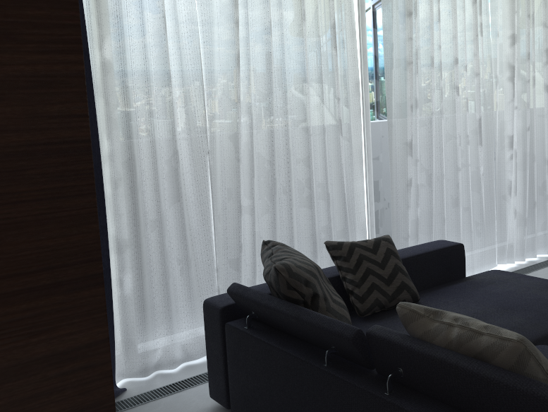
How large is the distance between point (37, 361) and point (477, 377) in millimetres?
1102

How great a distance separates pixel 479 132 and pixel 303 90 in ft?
5.19

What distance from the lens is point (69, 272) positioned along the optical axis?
1.29 metres

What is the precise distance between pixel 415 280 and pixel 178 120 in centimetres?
153

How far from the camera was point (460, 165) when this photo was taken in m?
4.39

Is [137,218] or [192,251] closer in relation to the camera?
[137,218]

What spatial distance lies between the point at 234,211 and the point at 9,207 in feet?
7.41

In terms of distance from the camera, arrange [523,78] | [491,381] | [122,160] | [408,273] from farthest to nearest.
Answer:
[523,78] → [408,273] → [122,160] → [491,381]

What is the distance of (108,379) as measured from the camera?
1.36 metres

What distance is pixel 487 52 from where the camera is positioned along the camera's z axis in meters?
4.50

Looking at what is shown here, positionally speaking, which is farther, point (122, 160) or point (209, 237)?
point (209, 237)

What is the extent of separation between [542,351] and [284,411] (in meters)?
1.07

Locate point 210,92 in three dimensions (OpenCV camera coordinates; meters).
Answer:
(-0.34, -0.60, 3.32)

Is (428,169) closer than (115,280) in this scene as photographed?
No

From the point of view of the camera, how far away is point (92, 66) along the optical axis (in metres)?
2.95

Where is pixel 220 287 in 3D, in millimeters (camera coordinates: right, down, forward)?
(-294, 449, 3477)

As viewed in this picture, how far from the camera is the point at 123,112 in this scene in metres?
3.03

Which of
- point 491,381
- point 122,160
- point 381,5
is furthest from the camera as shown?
point 381,5

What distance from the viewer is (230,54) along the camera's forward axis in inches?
131

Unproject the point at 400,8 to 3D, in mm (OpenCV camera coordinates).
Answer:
(824, -1286, 3983)

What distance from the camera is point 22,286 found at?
1.24 meters

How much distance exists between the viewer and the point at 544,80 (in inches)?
193

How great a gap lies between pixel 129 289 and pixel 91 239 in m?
1.96
